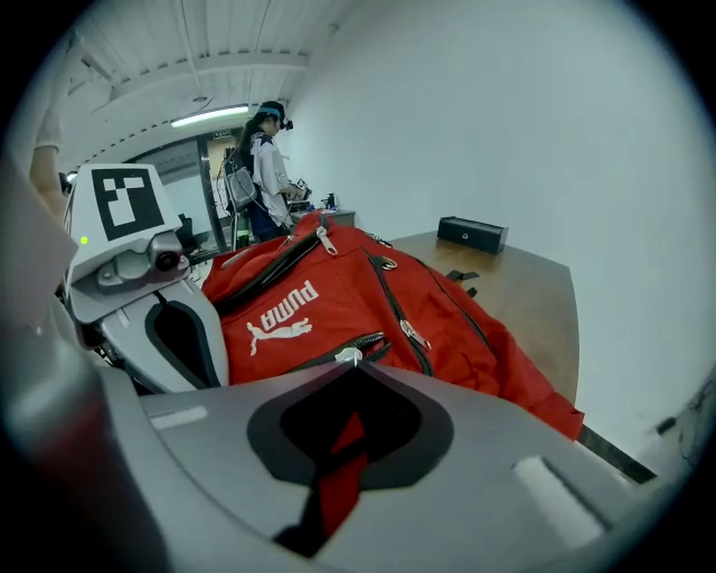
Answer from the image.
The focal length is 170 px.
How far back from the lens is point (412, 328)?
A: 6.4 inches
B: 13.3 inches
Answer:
A: 6.4 inches
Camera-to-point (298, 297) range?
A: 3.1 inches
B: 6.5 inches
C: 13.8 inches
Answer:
B: 6.5 inches
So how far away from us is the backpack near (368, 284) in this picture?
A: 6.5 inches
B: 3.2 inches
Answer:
A: 6.5 inches
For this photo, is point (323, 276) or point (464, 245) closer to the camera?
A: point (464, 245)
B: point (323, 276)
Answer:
B: point (323, 276)
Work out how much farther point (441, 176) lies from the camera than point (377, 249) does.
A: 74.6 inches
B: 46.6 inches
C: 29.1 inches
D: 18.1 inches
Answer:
D: 18.1 inches
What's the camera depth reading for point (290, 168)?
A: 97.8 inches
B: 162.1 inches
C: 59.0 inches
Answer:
A: 97.8 inches
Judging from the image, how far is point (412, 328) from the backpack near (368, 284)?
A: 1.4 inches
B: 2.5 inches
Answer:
B: 2.5 inches
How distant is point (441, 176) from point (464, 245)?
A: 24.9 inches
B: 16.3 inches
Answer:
B: 16.3 inches
